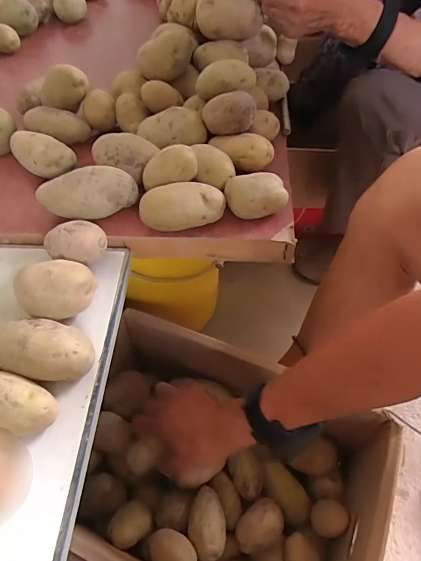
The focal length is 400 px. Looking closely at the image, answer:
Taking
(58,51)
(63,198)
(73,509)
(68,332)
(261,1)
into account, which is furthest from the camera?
(58,51)

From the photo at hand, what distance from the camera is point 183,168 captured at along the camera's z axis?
432 mm

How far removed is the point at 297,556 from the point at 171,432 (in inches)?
9.04

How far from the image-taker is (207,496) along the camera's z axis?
20.37 inches

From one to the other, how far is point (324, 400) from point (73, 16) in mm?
821

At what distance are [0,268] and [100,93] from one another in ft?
0.872

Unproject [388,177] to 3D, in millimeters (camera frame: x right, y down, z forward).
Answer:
(185, -107, 417)

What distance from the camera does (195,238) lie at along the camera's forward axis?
1.451 ft

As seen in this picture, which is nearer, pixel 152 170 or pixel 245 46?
pixel 152 170

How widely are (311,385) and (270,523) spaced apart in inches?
9.77

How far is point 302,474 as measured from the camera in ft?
1.905

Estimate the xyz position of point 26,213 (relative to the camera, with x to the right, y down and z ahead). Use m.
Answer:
(-0.212, -0.077, 0.460)

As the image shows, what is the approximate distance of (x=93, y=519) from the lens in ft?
1.770

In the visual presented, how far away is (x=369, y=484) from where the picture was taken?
0.493m

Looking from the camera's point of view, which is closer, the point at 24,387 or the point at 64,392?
the point at 24,387

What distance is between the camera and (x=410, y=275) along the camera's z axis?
0.443m

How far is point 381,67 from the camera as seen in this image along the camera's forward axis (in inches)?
22.51

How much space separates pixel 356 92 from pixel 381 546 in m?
0.585

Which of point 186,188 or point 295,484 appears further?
point 295,484

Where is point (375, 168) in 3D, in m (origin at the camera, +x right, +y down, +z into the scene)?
(0.255, -0.172, 0.616)

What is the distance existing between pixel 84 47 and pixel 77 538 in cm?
83.8

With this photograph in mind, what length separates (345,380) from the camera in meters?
0.364

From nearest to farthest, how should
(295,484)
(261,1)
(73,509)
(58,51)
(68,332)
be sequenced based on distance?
(73,509)
(68,332)
(261,1)
(295,484)
(58,51)
